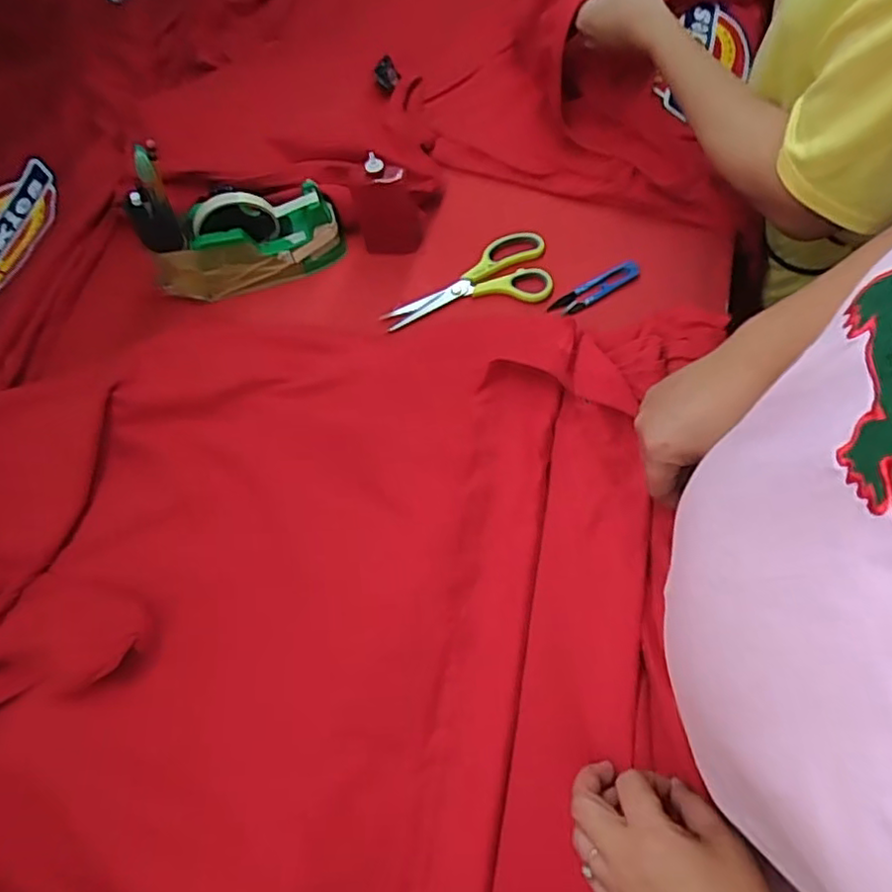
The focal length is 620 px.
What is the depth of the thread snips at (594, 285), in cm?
63.8
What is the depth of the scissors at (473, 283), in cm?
64.8
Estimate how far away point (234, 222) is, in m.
0.581
